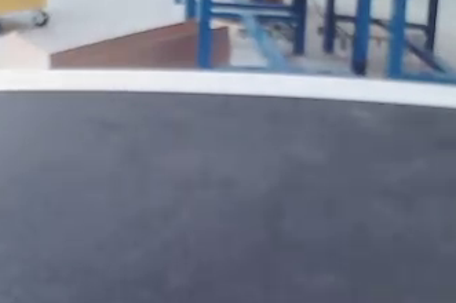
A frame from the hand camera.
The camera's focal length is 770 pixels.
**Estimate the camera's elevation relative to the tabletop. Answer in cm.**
27 centimeters

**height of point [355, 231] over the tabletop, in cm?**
0 centimeters

